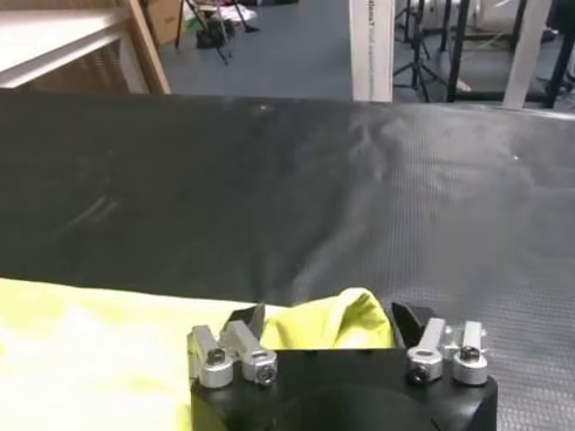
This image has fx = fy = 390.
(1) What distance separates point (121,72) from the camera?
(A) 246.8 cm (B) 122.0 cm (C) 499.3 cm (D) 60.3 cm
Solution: (B) 122.0 cm
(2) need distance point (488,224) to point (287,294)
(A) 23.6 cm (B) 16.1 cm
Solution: (B) 16.1 cm
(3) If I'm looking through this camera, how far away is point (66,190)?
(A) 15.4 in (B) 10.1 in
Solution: (A) 15.4 in
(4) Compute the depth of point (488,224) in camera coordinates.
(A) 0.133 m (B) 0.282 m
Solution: (B) 0.282 m
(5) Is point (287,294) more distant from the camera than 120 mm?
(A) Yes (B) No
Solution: (A) Yes
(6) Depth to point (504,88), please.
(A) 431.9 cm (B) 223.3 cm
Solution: (B) 223.3 cm
